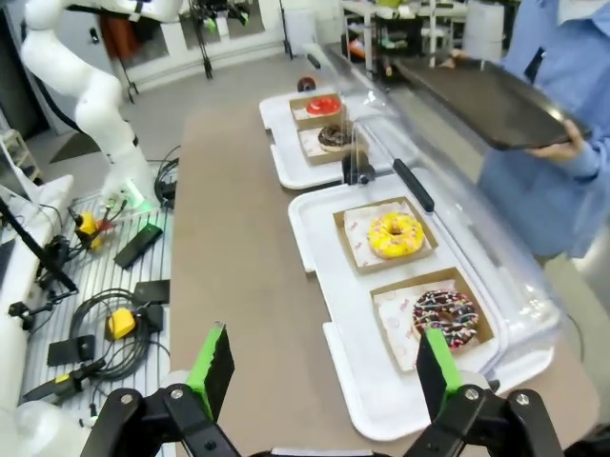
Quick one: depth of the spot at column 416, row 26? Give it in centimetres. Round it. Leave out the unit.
279
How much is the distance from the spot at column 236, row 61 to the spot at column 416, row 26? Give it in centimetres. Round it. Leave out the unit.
240
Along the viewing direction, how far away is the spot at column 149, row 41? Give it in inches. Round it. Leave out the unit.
139
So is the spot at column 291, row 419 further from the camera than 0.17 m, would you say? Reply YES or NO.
YES
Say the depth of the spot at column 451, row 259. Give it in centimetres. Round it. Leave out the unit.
54
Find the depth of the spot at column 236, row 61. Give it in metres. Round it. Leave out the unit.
4.10
